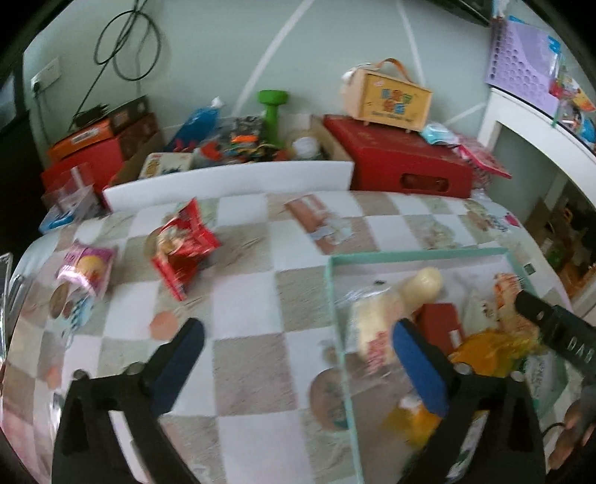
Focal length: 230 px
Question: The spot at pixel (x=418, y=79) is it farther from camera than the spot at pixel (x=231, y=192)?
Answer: Yes.

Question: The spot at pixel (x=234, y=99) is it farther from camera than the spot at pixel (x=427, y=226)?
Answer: Yes.

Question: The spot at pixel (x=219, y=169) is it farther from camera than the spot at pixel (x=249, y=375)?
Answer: Yes.

